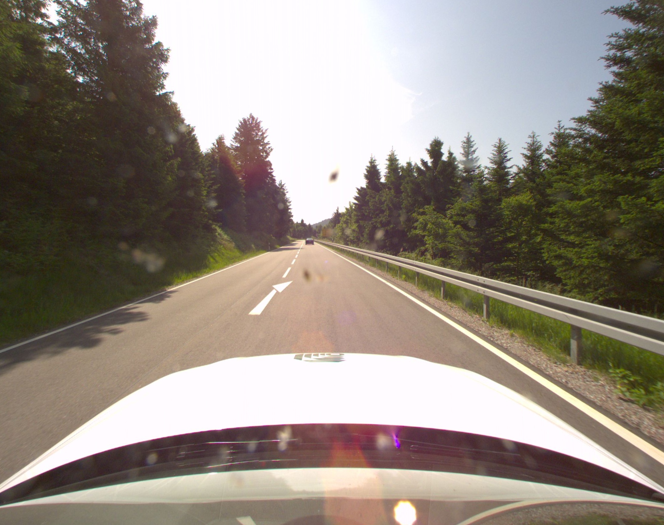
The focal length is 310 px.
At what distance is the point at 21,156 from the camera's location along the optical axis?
10.2 meters

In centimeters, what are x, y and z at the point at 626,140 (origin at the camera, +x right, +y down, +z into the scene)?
(880, -364, 952)

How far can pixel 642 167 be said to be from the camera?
9.00 metres

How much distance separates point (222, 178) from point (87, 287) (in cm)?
3459

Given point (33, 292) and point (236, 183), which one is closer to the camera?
point (33, 292)

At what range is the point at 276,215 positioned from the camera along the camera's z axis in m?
73.4

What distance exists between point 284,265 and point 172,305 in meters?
10.2

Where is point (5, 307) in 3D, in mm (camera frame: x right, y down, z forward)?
(-7604, 1026, 6867)

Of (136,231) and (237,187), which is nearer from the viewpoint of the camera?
(136,231)

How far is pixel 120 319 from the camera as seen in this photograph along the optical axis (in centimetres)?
618

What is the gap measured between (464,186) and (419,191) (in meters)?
4.75

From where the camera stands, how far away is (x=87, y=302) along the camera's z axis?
7.52 m

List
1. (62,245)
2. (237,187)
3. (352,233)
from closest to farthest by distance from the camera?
1. (62,245)
2. (237,187)
3. (352,233)

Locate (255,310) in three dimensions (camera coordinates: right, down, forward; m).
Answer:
(-1.66, 1.00, 6.59)

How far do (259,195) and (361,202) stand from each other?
20.0 metres

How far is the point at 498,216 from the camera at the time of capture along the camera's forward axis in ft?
59.6

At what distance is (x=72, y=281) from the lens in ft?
29.7

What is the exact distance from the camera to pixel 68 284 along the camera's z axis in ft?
29.1

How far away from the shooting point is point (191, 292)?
9378mm

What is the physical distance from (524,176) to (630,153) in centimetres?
1742

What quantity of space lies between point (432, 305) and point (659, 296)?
28.2 feet

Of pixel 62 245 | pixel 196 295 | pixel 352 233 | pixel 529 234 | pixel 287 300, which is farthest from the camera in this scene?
pixel 352 233

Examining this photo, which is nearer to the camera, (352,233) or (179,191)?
(179,191)
